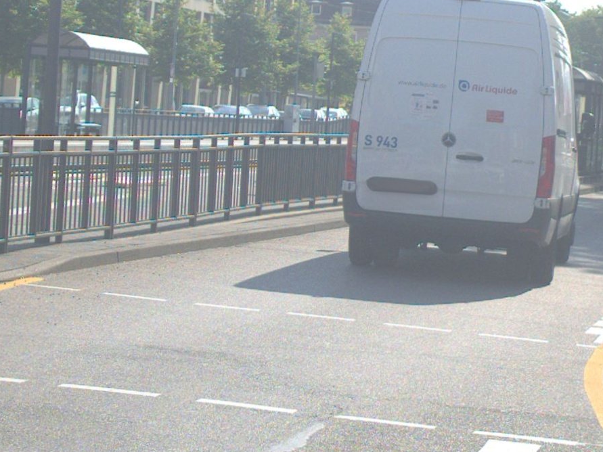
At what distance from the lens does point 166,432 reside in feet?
33.8

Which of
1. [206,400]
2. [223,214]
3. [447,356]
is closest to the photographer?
[206,400]

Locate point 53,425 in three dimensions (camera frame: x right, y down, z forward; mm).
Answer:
(-1099, 876, 10284)

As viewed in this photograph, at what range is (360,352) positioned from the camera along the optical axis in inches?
560

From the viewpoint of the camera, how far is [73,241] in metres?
20.3

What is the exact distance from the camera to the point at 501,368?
14135 millimetres

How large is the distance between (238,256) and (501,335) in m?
5.63

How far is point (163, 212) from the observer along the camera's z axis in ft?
74.4

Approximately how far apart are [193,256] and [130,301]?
4.72 metres

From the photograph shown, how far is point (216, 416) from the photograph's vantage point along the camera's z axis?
36.2 ft

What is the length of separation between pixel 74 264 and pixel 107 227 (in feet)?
9.04

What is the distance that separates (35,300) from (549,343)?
3.52 m

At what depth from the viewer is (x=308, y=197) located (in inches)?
1123

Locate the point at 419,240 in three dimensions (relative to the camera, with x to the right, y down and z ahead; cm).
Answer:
(114, 14, 2235)

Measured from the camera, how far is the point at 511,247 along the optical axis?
22.0 meters

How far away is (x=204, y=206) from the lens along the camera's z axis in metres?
24.2

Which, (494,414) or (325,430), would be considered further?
(494,414)

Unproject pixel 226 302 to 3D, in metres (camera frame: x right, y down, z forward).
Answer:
(-0.55, 0.55, 16.83)

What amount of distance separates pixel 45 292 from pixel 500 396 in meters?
4.77

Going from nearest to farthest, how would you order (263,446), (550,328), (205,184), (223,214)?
(263,446) < (550,328) < (205,184) < (223,214)

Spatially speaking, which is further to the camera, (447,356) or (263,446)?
(447,356)

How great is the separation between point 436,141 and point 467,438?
32.9 feet
